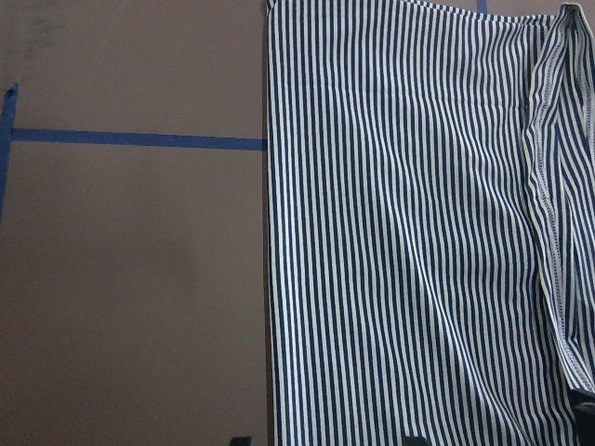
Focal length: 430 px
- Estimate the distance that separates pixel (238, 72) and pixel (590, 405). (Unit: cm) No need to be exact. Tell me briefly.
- roughly 38 centimetres
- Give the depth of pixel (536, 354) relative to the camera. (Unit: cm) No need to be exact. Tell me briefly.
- 34 centimetres.
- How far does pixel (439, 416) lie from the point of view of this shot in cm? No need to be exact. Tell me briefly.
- It's about 33 centimetres away.
